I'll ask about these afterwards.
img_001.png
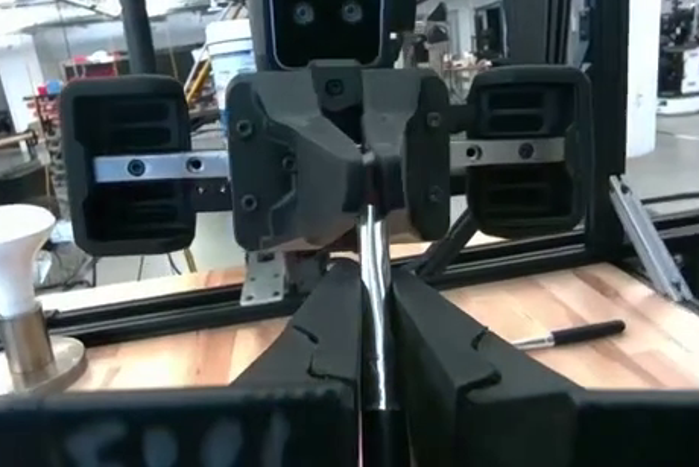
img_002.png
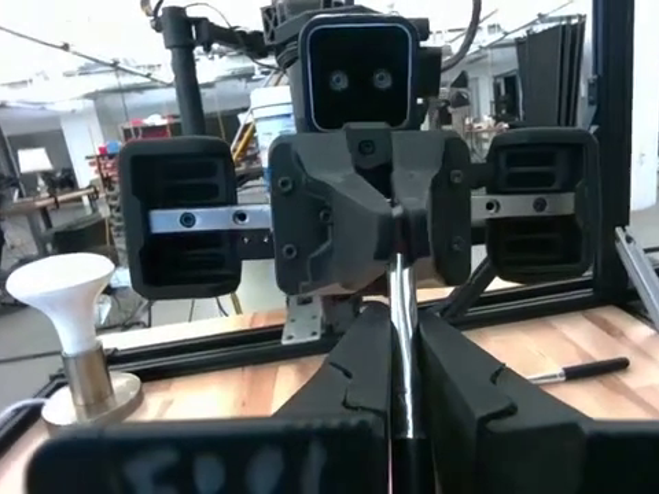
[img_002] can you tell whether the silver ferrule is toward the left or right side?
Left.

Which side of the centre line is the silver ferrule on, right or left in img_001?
Left.

